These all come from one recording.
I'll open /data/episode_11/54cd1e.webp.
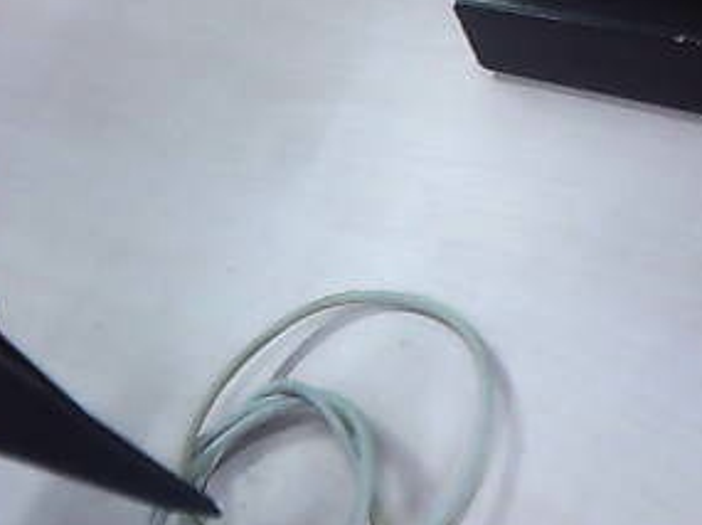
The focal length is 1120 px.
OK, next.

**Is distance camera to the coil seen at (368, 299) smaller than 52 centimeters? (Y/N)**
Y

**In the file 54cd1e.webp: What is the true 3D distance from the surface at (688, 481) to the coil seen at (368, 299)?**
approx 10.7 centimeters

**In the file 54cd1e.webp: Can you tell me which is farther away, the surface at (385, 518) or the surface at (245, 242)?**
The surface at (245, 242) is the farther one.

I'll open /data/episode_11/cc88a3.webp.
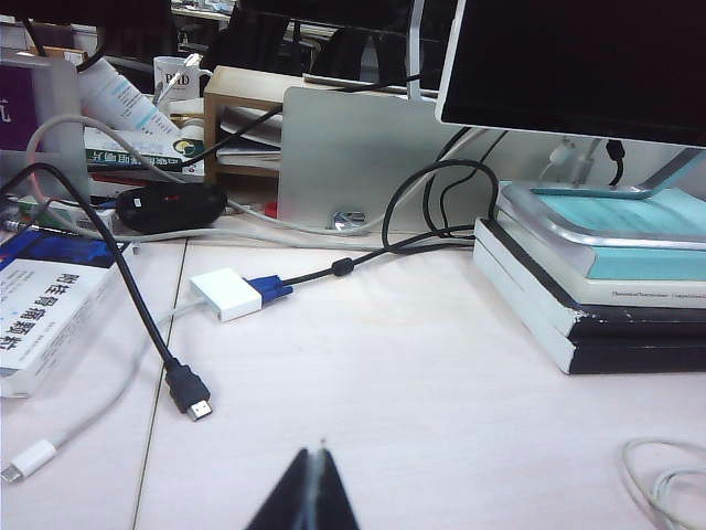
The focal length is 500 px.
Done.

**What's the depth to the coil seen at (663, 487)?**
Its depth is about 32.9 centimeters.

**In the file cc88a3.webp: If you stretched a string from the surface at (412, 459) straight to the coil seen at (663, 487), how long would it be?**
Roughly 16.8 centimeters in a straight line.

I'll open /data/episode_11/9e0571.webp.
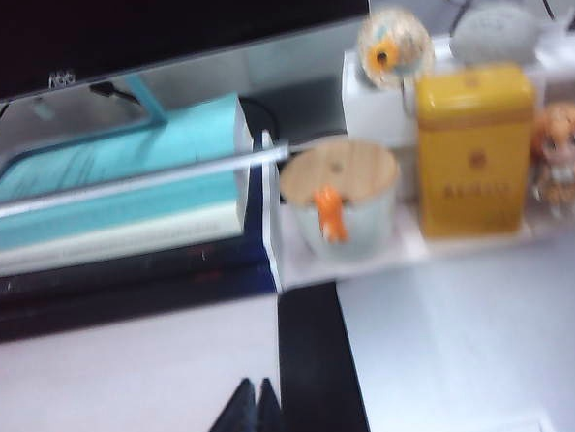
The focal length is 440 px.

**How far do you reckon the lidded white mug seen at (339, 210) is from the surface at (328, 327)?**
Roughly 9.2 centimeters.

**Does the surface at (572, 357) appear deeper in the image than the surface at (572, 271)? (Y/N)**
N

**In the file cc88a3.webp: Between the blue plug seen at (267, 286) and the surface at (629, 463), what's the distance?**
That's roughly 31.1 centimeters.

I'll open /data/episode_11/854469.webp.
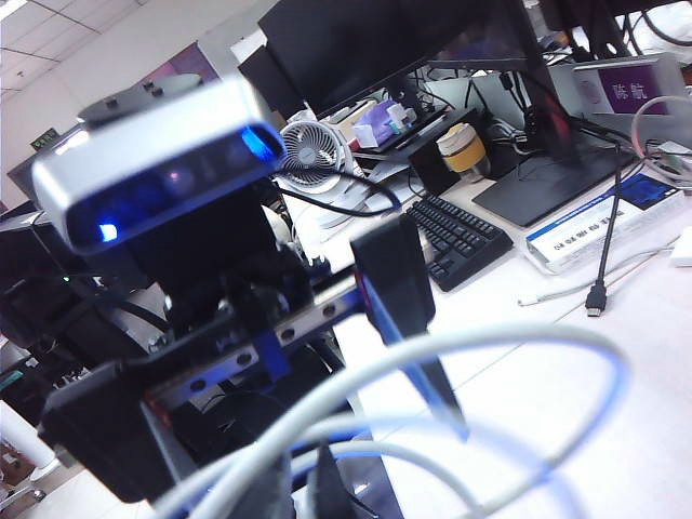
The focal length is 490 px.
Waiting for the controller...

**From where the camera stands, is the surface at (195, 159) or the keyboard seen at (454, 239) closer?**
The surface at (195, 159) sits closer.

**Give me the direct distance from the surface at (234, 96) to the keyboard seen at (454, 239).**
72.7 centimeters

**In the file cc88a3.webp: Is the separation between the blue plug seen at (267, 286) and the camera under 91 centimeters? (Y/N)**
Y

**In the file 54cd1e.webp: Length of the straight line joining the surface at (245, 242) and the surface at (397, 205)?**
They're about 5.3 centimeters apart.

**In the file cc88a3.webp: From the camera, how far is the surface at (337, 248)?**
About 56.9 centimeters.

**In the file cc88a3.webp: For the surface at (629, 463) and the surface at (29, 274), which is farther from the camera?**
The surface at (29, 274) is further.

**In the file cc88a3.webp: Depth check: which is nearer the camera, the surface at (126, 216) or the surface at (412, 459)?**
It looks like the surface at (412, 459) is nearer.

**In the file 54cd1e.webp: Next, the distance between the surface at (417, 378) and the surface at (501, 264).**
It's about 3.7 centimeters.

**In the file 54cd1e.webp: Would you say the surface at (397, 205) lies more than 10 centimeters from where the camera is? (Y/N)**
Y

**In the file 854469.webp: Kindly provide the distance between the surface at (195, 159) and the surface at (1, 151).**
My estimate is 629.9 centimeters.

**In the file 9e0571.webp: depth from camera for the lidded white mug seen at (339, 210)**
Roughly 33.3 centimeters from the viewpoint.

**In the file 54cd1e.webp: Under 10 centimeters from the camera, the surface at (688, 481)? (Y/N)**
N

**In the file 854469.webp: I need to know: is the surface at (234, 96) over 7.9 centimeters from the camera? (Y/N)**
Y

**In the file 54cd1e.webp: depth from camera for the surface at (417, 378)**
Around 29.0 centimeters.

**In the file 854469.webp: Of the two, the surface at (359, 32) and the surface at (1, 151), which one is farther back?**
The surface at (1, 151) is further away.

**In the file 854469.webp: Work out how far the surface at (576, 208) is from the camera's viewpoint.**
Maybe 76.4 centimeters.

